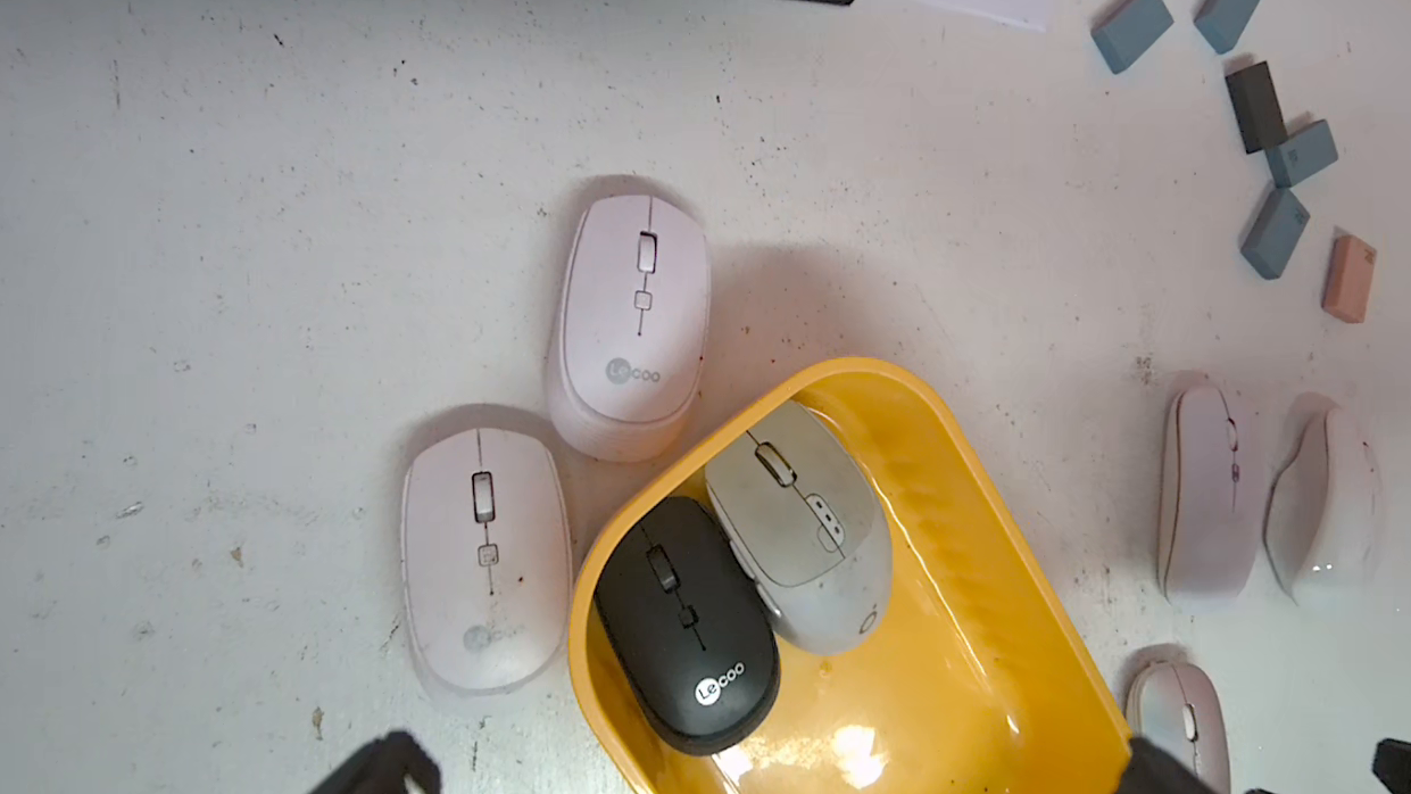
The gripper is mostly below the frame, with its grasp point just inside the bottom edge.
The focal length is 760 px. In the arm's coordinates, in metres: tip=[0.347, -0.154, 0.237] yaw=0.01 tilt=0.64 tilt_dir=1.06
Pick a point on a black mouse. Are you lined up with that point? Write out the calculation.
Black mouse: at (682, 613)
Spot straight below the gripper: (582, 565)
Error right in the picture ≈ 0.044 m
Error up in the picture ≈ -0.025 m
Picture right, in the arm's axes = (cos(yaw), sin(yaw)) = (cos(0.01), sin(0.01)) = (1.000, 0.010)
Picture up, in the arm's axes = (-sin(yaw), cos(yaw)) = (-0.010, 1.000)
Move = error right × picture right + error up × picture up = 0.044 × (1.000, 0.010) + (-0.025) × (-0.010, 1.000) = (0.044, -0.025) m
New position = tip + move = (0.347, -0.154) + (0.044, -0.025) = (0.391, -0.179) m
Distance to move = √(0.044² + (-0.025)²) = 0.051 m
Lined up (within 0.02 m)? 0.051 ≥ 0.02, so no
